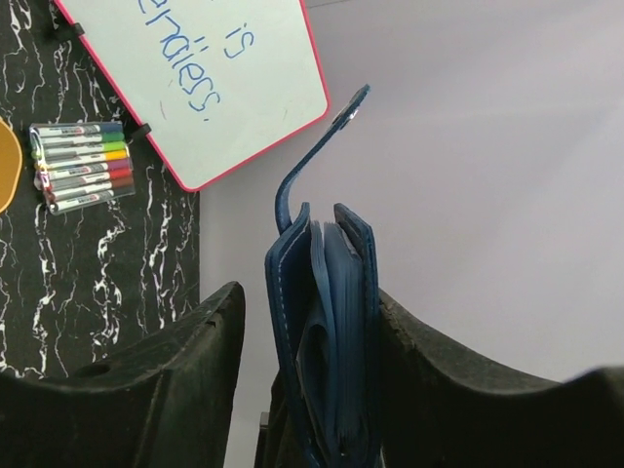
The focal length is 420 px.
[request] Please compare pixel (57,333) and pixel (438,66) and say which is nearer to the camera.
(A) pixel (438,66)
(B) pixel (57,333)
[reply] (B) pixel (57,333)
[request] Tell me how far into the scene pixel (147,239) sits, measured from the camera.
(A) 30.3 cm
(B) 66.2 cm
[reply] (B) 66.2 cm
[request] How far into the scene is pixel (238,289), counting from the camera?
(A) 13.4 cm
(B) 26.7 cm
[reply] (A) 13.4 cm
